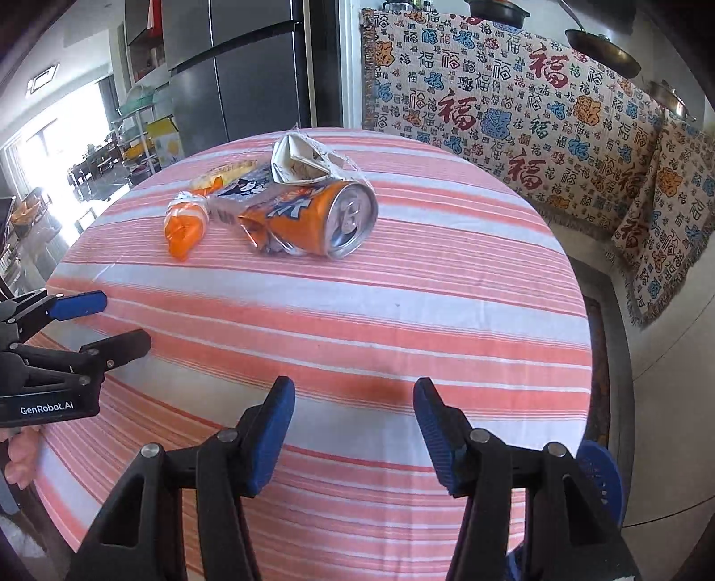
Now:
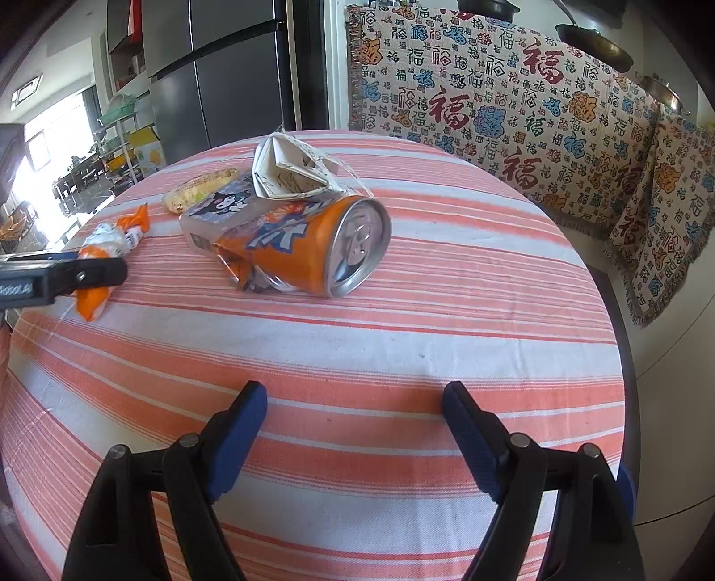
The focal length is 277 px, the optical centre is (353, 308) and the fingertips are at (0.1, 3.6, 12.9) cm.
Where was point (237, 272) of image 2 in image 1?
[256, 238]
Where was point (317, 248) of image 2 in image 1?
[317, 217]
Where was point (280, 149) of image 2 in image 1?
[294, 144]
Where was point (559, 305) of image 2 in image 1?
[529, 279]
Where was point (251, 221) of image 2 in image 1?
[269, 200]
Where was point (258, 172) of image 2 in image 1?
[276, 163]
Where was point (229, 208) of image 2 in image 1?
[251, 191]
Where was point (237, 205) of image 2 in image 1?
[258, 188]
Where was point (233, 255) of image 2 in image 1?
[254, 223]
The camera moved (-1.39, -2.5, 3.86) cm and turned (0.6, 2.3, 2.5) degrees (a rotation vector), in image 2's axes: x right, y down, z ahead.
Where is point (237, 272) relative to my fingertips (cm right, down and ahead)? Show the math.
In image 1: (256, 238)
Lens distortion: too large to triangulate
Depth ≈ 14.7 cm
Right of the camera ≈ -6.6 cm
Down from the camera ≈ -2.0 cm
From the fingertips = (right, down, depth) - fingertips = (-6.6, -2.0, 14.7) - (0.1, 3.6, 12.9) = (-6.7, -5.6, 1.8) cm
Would closing now pinch that exact spot? no
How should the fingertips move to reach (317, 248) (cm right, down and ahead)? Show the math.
In image 1: (317, 217)
Lens distortion: too large to triangulate
Depth ≈ 11.3 cm
Right of the camera = (x - centre x) · depth / focal length = (317 - 353) · 11.3 / 277 = -1.5 cm
Down from the camera = (y - centre y) · depth / focal length = (248 - 308) · 11.3 / 277 = -2.4 cm
From the fingertips = (right, down, depth) - fingertips = (-1.5, -2.4, 11.3) - (0.1, 3.6, 12.9) = (-1.6, -6.0, -1.6) cm
Would closing now pinch that exact spot? no
